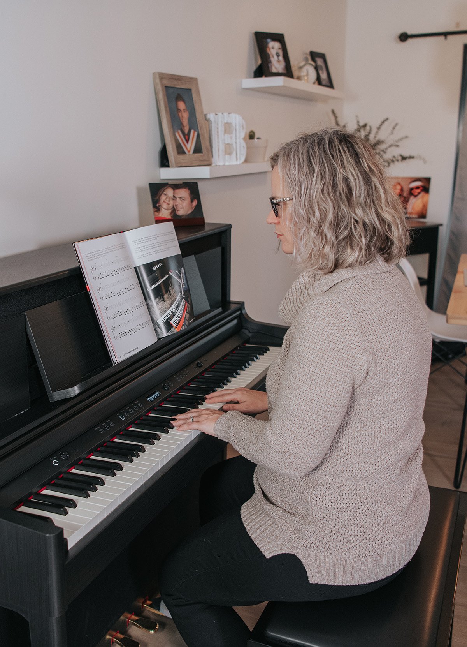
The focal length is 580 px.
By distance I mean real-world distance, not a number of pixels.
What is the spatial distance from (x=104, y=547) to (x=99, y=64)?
149cm

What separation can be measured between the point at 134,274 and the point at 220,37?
1.59 meters

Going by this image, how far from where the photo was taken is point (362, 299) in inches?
40.4

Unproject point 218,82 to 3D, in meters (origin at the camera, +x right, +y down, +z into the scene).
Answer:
(-0.07, -1.07, 2.58)

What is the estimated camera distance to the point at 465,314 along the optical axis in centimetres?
229

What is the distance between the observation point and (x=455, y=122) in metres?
3.97

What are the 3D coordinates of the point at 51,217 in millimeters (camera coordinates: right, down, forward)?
(-554, -323, 1767)

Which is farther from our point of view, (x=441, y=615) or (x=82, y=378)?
(x=82, y=378)

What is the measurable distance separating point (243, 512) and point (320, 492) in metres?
0.21

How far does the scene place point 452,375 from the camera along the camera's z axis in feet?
12.3

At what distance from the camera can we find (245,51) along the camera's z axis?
2781 mm

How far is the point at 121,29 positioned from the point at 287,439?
156cm

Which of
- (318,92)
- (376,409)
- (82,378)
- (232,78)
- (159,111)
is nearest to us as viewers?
(376,409)

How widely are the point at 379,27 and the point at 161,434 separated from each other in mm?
3732

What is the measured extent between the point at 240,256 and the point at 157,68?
3.56 feet

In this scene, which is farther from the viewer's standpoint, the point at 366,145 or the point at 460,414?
the point at 460,414

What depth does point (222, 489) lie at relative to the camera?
5.14ft

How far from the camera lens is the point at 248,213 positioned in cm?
302

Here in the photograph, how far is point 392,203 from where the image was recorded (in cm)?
112

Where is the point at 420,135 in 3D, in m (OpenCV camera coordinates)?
(1.32, -1.33, 4.09)

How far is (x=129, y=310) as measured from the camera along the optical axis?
1444 mm

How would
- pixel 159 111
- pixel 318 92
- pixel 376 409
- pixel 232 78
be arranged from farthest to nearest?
pixel 318 92 → pixel 232 78 → pixel 159 111 → pixel 376 409
